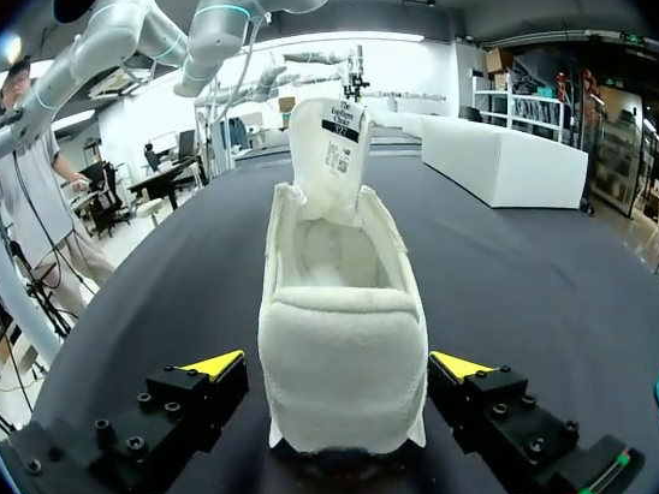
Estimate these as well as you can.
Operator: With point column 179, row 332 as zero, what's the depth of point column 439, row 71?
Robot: 332 centimeters.
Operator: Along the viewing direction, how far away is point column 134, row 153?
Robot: 402 centimeters.
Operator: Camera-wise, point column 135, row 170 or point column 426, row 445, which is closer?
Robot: Point column 426, row 445.
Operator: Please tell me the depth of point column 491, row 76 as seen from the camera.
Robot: 315 centimeters.
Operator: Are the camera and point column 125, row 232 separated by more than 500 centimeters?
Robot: No.
